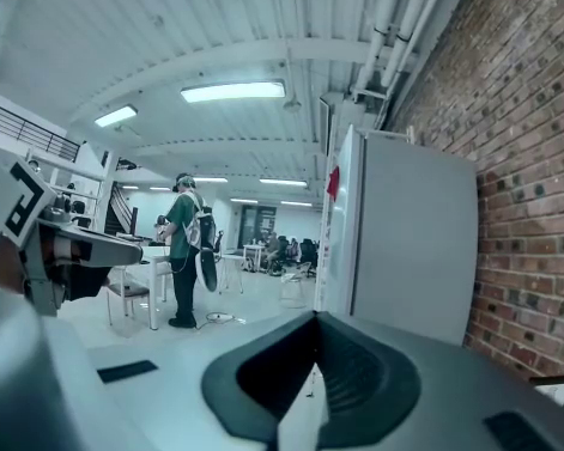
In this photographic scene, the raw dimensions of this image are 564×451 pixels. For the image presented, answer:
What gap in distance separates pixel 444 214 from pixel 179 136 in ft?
14.359

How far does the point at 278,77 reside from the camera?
1.767 m

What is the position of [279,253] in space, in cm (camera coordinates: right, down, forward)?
(-5.9, 60.2, 394.1)

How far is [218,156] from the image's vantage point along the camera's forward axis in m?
3.808

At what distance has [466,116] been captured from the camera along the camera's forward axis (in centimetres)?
51.1

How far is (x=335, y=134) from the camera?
112.1cm

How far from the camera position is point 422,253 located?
46.9cm

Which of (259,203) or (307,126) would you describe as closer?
(307,126)

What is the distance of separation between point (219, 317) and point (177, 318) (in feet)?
1.639

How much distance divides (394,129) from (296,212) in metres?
2.718

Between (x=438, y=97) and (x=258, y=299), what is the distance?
3327 millimetres

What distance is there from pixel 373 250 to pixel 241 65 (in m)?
2.336

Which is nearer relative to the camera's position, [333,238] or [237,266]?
[333,238]

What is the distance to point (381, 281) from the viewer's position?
486 millimetres

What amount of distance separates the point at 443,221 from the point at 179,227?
202.1 cm

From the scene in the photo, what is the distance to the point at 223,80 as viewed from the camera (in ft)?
6.282

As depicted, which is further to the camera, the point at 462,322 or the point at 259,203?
the point at 259,203

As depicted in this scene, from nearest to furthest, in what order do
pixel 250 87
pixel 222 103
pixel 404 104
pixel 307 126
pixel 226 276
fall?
pixel 404 104 < pixel 250 87 < pixel 222 103 < pixel 307 126 < pixel 226 276

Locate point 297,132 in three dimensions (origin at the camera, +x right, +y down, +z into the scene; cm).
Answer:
(21.8, -157.7, 283.6)

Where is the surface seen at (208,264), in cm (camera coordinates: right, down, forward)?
(-73.7, 39.0, 178.3)

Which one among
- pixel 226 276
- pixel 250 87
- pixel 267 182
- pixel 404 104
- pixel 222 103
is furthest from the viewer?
pixel 267 182

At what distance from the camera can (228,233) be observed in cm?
420.9

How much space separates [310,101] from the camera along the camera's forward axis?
2067 mm
